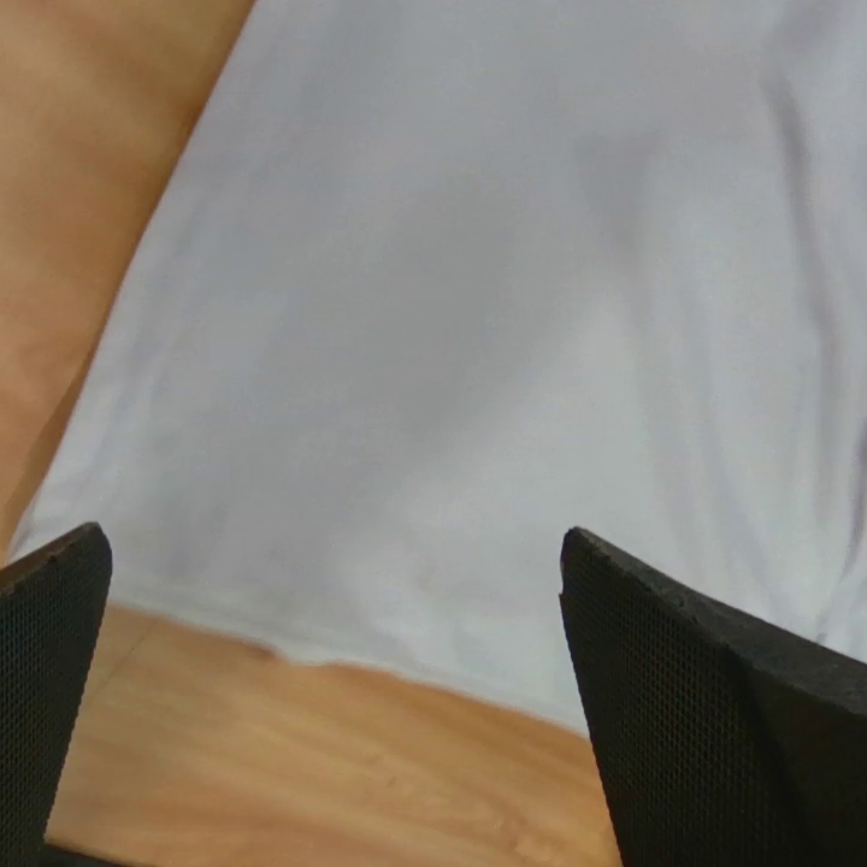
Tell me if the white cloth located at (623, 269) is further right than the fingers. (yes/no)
yes

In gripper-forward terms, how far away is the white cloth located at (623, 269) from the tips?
0.134 m

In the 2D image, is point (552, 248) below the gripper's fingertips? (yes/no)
no

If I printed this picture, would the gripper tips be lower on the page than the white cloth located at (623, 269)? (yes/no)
yes

